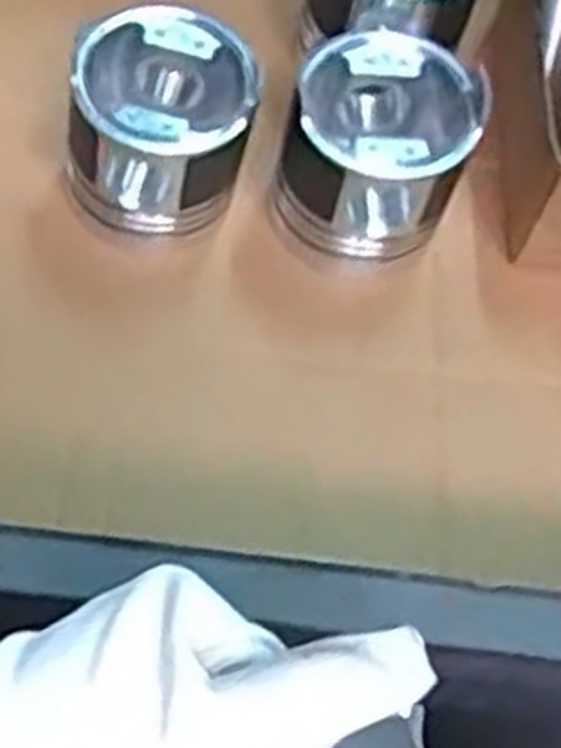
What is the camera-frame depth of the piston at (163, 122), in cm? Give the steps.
Edge pixels: (158, 4), (158, 238)
Actual span across the view ≈ 13.0 cm
Span in pixels = 238 - 4 = 234 px
Focal length ≈ 1210 px
Distance from the camera = focal length · actual span / span in pixels = 1210 · 13.0 / 234 = 67.2 cm
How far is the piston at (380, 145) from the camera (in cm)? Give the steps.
Edge pixels: (382, 29), (380, 261)
Actual span across the view ≈ 12.9 cm
Span in pixels = √((382 - 380)² + (261 - 29)²) = 232 px
Distance from the camera = focal length · actual span / span in pixels = 1210 · 12.9 / 232 = 67.3 cm
